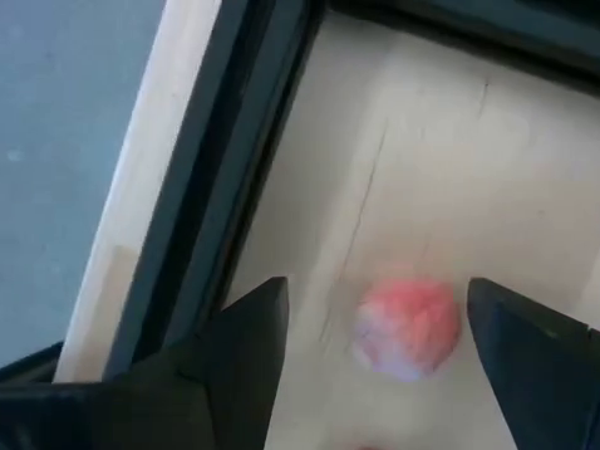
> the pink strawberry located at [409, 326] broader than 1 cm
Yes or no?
Yes
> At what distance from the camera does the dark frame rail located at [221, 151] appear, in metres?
The distance between the lens and the dark frame rail located at [221, 151] is 0.101 m.
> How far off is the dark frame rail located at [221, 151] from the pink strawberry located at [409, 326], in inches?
The direct distance between the pink strawberry located at [409, 326] and the dark frame rail located at [221, 151] works out to 2.7 in.
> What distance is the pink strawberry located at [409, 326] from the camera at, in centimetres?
The pink strawberry located at [409, 326] lies at roughly 11.4 cm from the camera.
